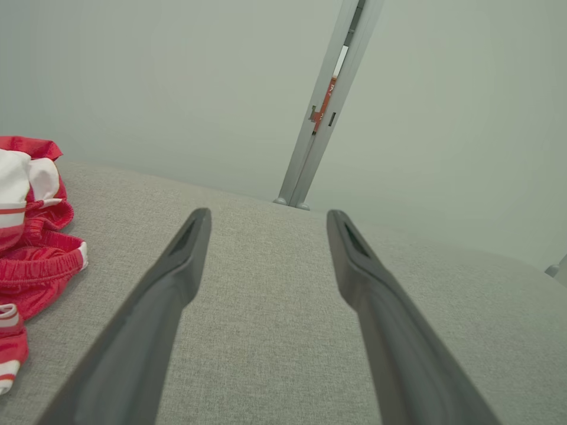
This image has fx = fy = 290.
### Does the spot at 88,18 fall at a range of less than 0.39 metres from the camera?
nope

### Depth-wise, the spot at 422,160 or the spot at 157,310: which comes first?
Looks like the spot at 157,310.

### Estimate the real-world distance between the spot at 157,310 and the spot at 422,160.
Close to 0.838 metres.

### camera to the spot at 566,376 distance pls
Maybe 0.343 metres.

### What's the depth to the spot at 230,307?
0.268 metres from the camera.

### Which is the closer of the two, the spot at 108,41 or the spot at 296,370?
The closer one is the spot at 296,370.

